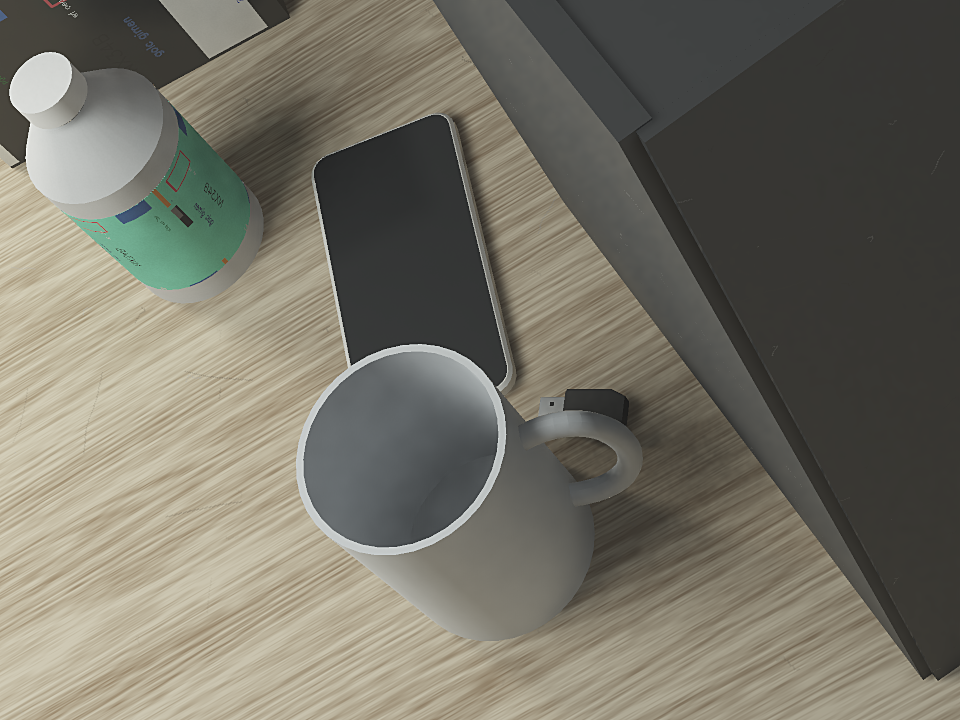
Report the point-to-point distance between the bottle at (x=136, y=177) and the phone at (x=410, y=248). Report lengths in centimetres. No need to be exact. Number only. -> 13
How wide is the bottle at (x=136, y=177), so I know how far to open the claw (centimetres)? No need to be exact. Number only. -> 7
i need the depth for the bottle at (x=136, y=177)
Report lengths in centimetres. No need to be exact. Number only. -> 86
